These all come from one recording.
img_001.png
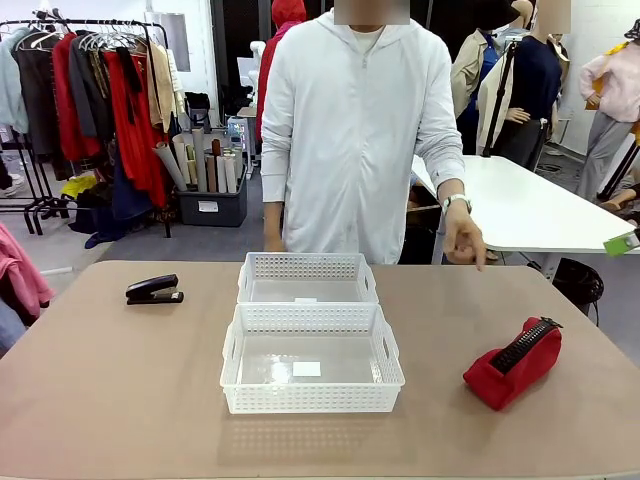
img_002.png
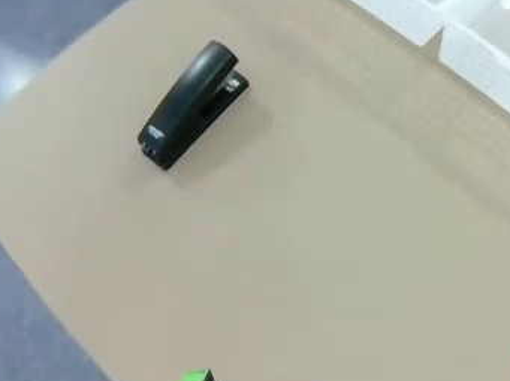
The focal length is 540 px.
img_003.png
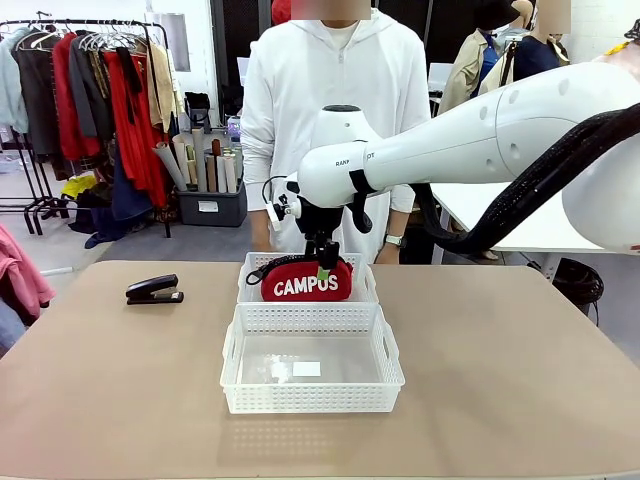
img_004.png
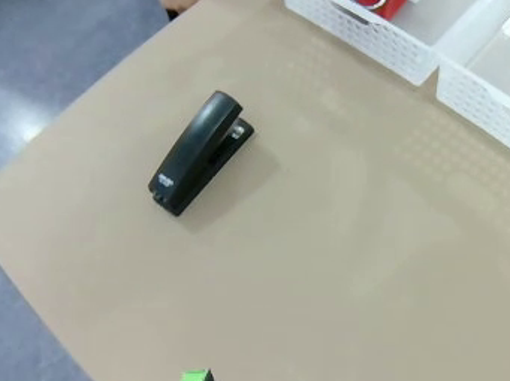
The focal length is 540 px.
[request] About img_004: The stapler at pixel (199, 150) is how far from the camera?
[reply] The distance from the camera to the stapler at pixel (199, 150) is 481 millimetres.
